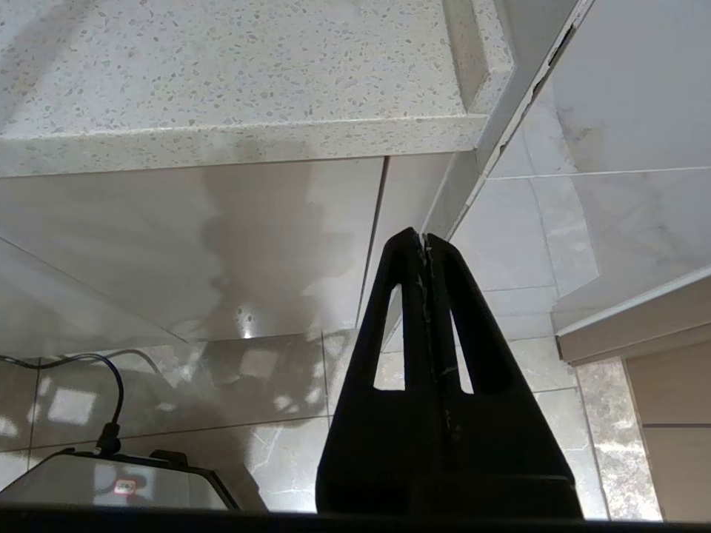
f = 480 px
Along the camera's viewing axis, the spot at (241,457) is 116.7 cm out.
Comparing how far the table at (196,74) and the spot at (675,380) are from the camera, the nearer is the table at (196,74).
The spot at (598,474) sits 107.3 cm from the camera.
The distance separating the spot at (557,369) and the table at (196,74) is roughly 106.6 cm.
